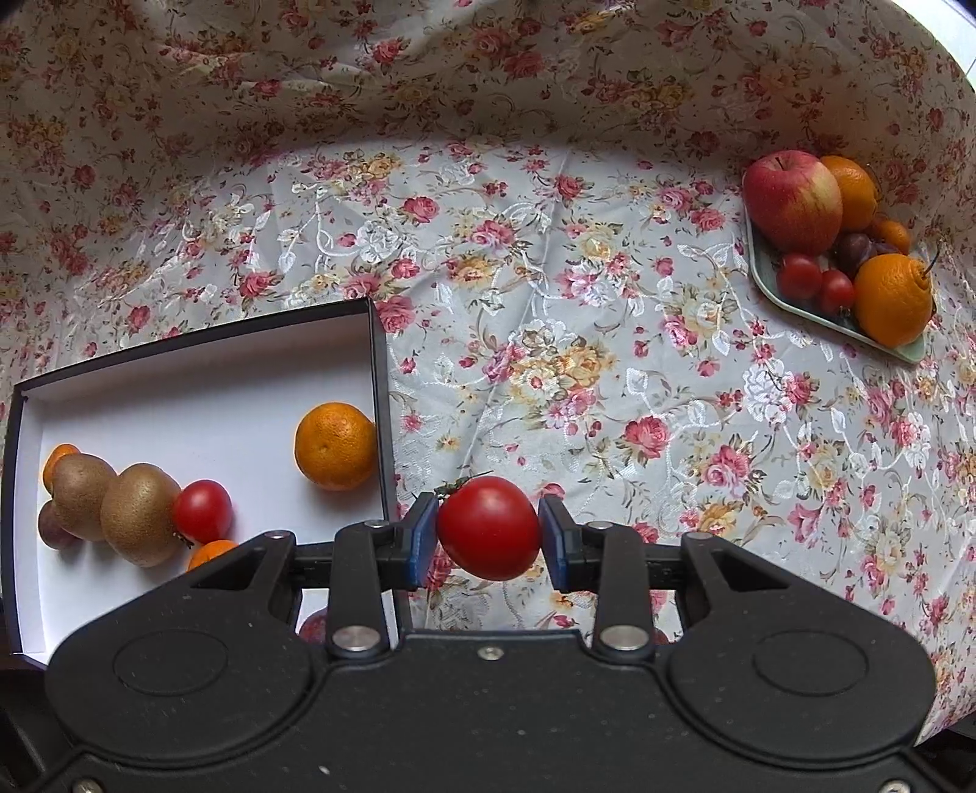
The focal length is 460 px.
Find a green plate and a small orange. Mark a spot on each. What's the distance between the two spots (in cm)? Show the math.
Green plate: at (760, 252), depth ≈ 26.8 cm
Small orange: at (333, 436), depth ≈ 19.5 cm
Gap in the image plane ≈ 28.5 cm
Depth gap = 26.8 − 19.5 = 7.3 cm
Distance = √(gap in the image plane² + depth gap²) = √(28.5² + 7.3²) = 29.4 cm
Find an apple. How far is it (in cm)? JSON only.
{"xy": [791, 194], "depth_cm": 22.0}
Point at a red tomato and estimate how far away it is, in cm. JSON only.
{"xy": [201, 510], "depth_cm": 19.1}
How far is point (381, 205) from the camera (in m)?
0.287
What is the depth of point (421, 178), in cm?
29.5
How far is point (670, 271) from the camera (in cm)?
26.7
